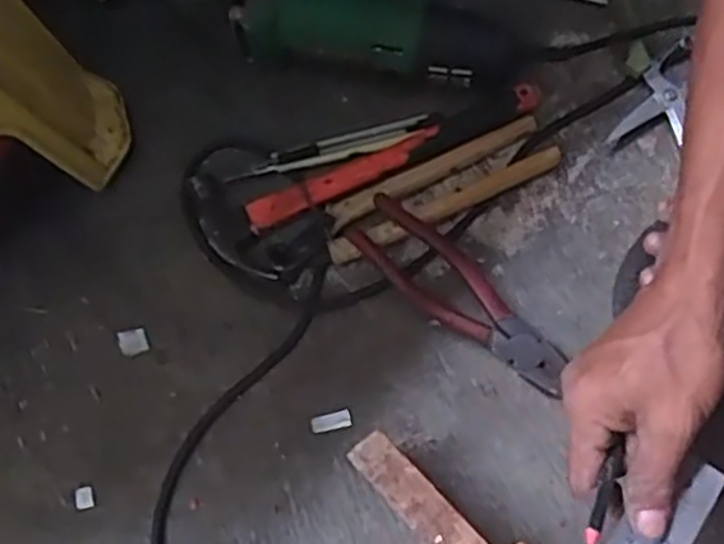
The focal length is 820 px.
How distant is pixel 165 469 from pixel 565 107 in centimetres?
39.5

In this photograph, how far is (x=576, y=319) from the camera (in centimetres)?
56.9

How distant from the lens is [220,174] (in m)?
0.624

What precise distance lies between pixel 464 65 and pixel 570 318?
203 mm

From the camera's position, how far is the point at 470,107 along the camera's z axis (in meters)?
0.614

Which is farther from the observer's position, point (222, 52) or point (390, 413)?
point (222, 52)

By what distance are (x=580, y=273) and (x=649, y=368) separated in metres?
0.201

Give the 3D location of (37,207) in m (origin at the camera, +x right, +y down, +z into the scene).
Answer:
(-0.236, -0.047, 0.635)

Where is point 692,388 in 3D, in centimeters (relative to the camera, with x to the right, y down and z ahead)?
(16.3, 5.7, 38.6)

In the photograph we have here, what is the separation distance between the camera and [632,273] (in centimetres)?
57.0

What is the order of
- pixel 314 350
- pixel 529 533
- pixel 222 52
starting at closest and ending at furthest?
pixel 529 533 < pixel 314 350 < pixel 222 52

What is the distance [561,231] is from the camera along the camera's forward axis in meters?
0.595

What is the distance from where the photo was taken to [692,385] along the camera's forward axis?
0.386 metres

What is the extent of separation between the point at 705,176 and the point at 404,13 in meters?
0.297

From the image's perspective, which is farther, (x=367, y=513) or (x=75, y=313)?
(x=75, y=313)

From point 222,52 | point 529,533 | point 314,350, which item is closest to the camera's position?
point 529,533

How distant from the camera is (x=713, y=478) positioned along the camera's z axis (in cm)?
41.2

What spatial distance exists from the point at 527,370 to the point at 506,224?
11.6cm

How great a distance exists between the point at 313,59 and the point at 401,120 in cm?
7.9

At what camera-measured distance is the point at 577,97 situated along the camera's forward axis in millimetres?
637

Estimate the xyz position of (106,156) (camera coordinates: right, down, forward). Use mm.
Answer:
(-180, -82, 613)

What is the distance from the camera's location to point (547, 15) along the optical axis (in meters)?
0.652
